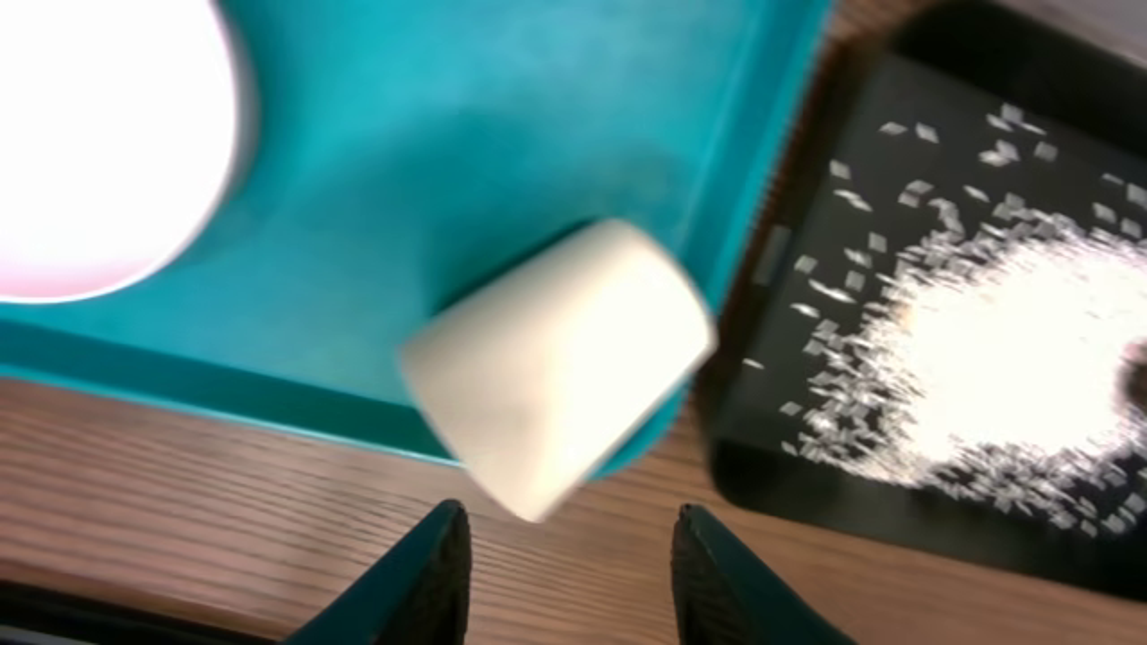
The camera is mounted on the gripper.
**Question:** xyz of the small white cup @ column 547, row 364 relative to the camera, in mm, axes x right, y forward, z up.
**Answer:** (-6, 169, -13)

